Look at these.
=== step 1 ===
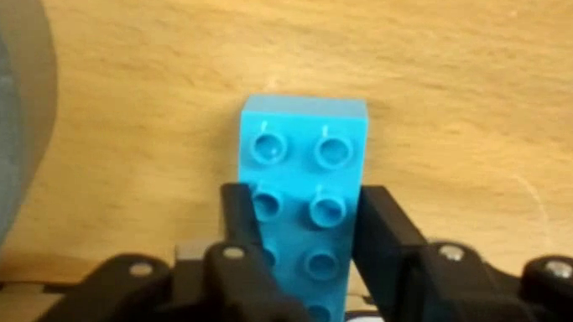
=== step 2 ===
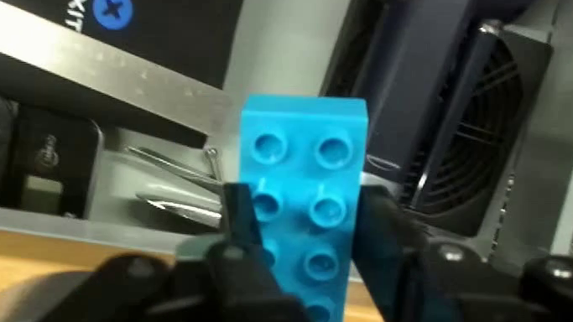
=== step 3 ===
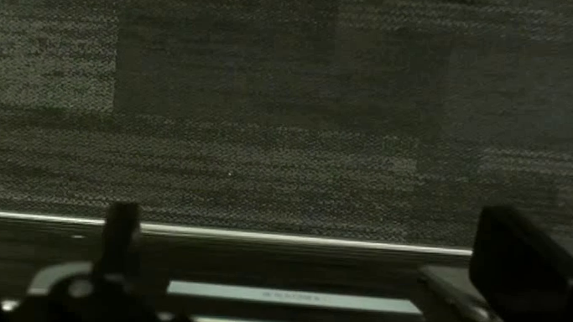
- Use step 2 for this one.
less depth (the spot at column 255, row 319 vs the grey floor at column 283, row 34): spot at column 255, row 319
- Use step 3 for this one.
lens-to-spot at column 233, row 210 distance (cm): 101.1
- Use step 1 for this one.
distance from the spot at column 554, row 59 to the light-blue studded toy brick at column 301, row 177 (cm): 8.6
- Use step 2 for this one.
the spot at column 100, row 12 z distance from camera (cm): 33.7
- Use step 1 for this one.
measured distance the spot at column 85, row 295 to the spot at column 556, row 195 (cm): 16.8
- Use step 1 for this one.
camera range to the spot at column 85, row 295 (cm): 10.4
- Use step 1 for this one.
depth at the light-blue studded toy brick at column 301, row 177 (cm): 16.5
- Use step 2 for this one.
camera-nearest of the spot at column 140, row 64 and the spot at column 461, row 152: spot at column 140, row 64
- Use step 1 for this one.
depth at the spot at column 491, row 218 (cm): 21.6
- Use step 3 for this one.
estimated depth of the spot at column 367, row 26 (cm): 103.5
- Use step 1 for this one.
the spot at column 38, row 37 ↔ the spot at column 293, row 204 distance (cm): 7.9
